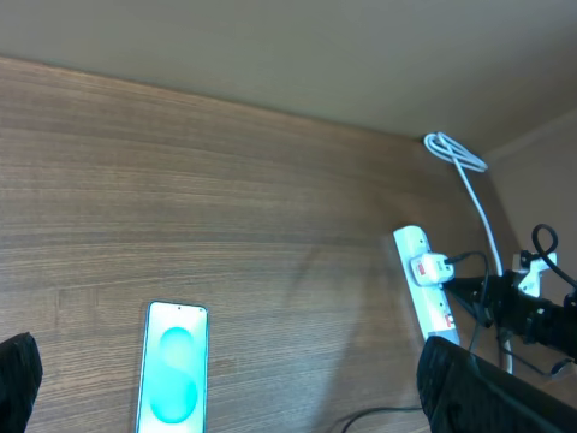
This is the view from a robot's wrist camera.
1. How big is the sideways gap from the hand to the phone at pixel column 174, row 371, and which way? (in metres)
Best guess: 0.063 m to the left.
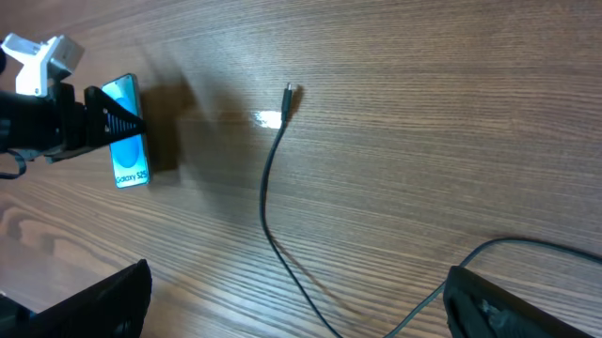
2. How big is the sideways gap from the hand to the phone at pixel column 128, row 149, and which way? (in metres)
Best guess: 0.221 m to the left.
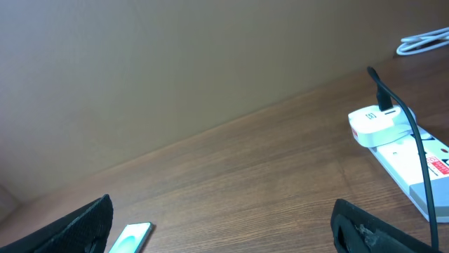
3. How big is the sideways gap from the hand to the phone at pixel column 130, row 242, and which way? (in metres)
Best guess: 0.158 m to the left.
